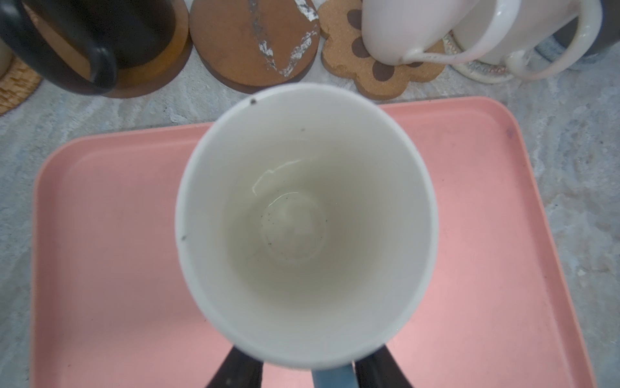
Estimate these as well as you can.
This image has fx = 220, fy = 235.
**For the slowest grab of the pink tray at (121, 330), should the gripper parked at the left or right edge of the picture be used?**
right

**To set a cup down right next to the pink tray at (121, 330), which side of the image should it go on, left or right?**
left

